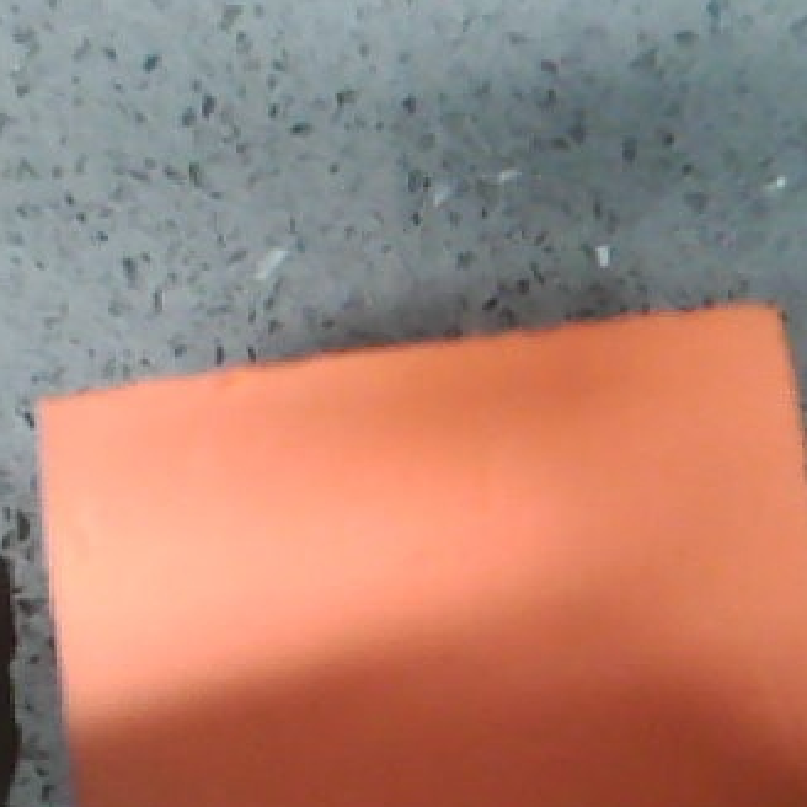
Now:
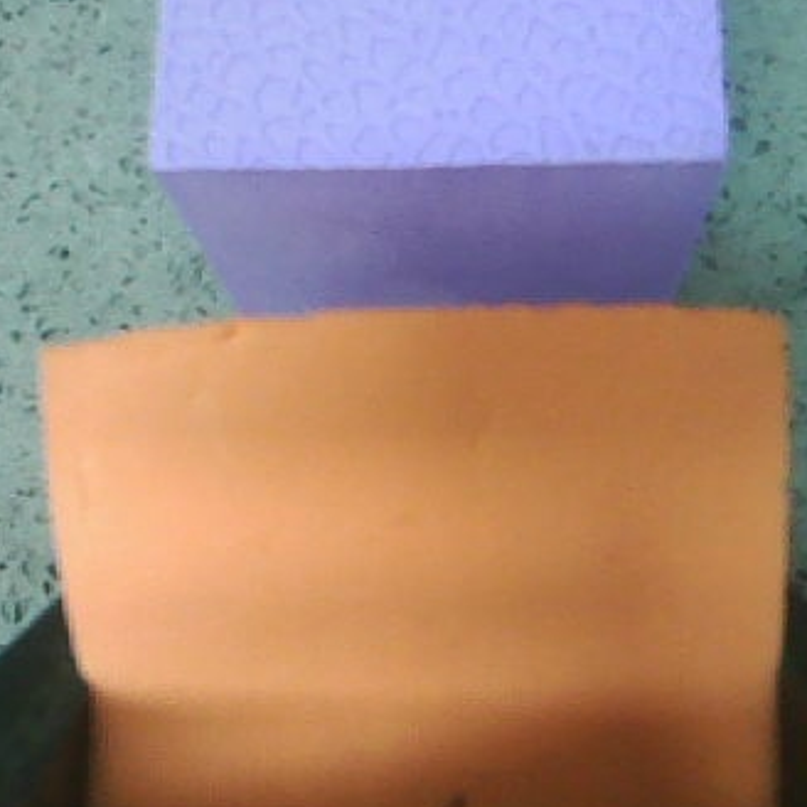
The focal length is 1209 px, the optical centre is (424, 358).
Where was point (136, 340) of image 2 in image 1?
moved
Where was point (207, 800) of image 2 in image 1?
on the gripper
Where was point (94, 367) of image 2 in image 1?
moved
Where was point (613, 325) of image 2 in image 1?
moved
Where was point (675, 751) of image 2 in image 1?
on the gripper
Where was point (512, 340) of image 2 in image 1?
moved
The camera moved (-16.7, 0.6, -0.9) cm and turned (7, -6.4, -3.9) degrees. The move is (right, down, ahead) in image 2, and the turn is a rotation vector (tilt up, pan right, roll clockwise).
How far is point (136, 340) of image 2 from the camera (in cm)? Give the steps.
Same point in image 1: it moved, so can't triangulate
Estimated depth ≈ 9.4 cm
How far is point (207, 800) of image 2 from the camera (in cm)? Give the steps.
Same point in image 1: it moves with the camera, so can't triangulate
Estimated depth ≈ 7.9 cm
